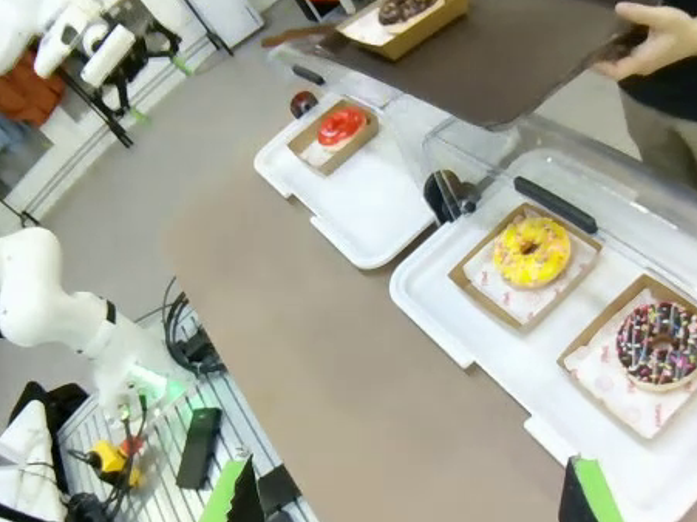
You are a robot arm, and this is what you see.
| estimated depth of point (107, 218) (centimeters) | 329.7 |
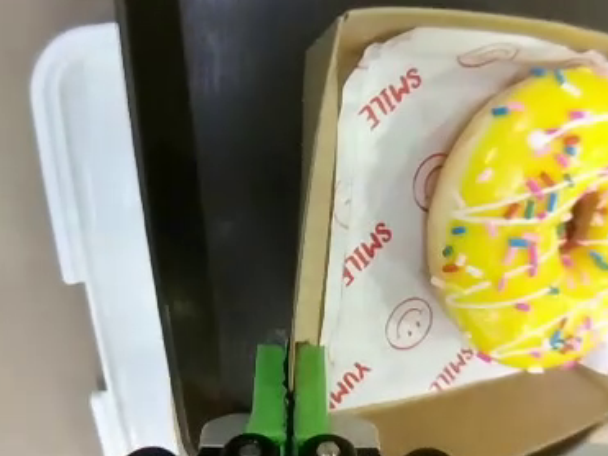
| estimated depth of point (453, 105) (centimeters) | 17.9 |
